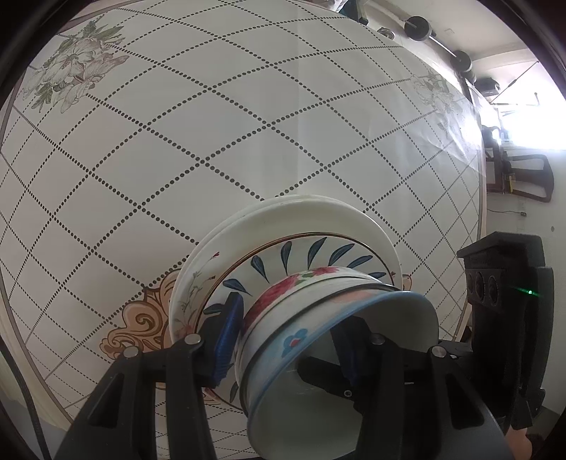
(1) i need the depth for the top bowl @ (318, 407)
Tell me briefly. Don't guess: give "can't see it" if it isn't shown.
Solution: The top bowl @ (318, 407) sits 10.9 centimetres from the camera.
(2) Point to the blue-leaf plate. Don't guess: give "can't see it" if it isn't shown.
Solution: (311, 255)
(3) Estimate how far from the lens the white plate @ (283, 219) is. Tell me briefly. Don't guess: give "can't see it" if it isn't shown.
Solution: The depth at the white plate @ (283, 219) is 13.4 centimetres.
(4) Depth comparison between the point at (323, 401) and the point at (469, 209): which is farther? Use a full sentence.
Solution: Of the point at (323, 401) and the point at (469, 209), the camera is farther from the point at (469, 209).
